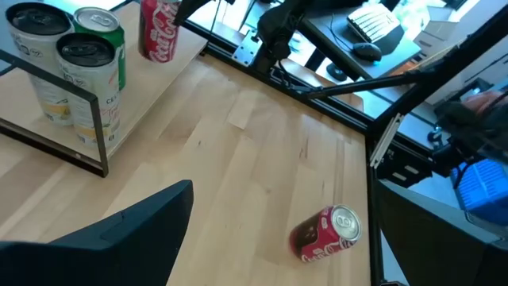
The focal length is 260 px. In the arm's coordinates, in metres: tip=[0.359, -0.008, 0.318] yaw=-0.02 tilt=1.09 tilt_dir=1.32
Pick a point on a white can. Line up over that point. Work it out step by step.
White can: pixel (85, 55)
Where the gripper would land: below the picture
Gap right in the picture ≈ -0.158 m
Gap up in the picture ≈ 0.190 m
Picture right, in the arm's axes = (cos(yaw), sin(yaw)) = (cos(-0.02), sin(-0.02)) = (1.000, -0.020)
Picture up, in the arm's axes = (-sin(yaw), cos(yaw)) = (0.020, 1.000)
Move = gap right · picture right + gap up · picture up = -0.158 · (1.000, -0.020) + 0.190 · (0.020, 1.000) = (-0.154, 0.193) m
New position = tip + move = (0.359, -0.008) + (-0.154, 0.193) = (0.205, 0.185) m
Distance to move = √((-0.154)² + 0.193²) = 0.247 m
Lined up to begin with (within 0.02 m)? 0.247 ≥ 0.02, so no
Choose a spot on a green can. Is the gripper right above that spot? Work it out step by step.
Green can: pixel (96, 21)
Where the gripper would land: below the picture
Gap right in the picture ≈ -0.185 m
Gap up in the picture ≈ 0.289 m
Picture right, in the arm's axes = (cos(yaw), sin(yaw)) = (cos(-0.02), sin(-0.02)) = (1.000, -0.020)
Picture up, in the arm's axes = (-sin(yaw), cos(yaw)) = (0.020, 1.000)
Move = gap right · picture right + gap up · picture up = -0.185 · (1.000, -0.020) + 0.289 · (0.020, 1.000) = (-0.179, 0.293) m
New position = tip + move = (0.359, -0.008) + (-0.179, 0.293) = (0.180, 0.285) m
Distance to move = √((-0.179)² + 0.293²) = 0.343 m
Lined up (within 0.02 m)? 0.343 ≥ 0.02, so no
